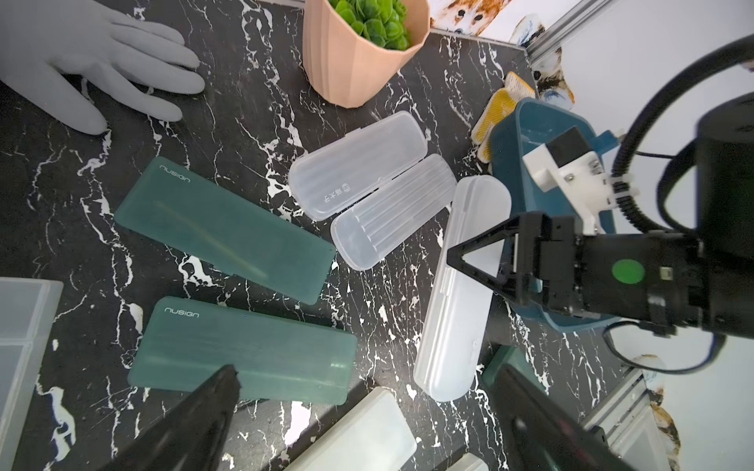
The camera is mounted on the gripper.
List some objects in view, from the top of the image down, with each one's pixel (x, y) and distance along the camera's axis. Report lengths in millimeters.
- potted green succulent: [352, 48], 263 mm
- green rectangular case: [170, 205], 245 mm
- white rectangular box: [458, 309], 234 mm
- green rectangular case: [184, 342], 230 mm
- white rectangular box: [375, 435], 286 mm

